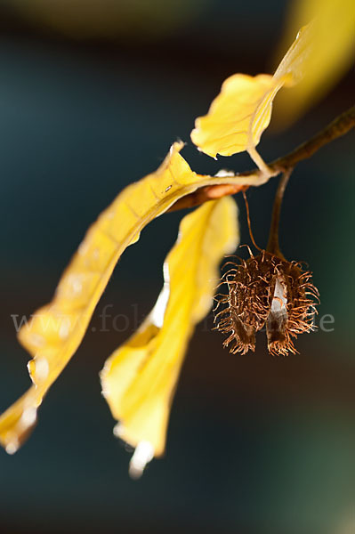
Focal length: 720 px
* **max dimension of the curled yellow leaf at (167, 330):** 0.064 metres
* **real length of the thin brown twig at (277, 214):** 0.017 metres
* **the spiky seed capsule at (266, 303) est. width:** 0.023 metres
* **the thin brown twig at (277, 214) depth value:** 0.140 metres
